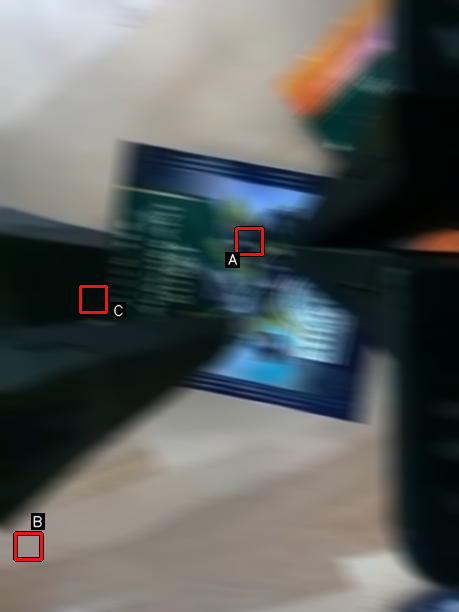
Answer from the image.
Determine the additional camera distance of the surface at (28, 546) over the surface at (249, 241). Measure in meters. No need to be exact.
0.06
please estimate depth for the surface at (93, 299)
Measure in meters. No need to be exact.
0.13
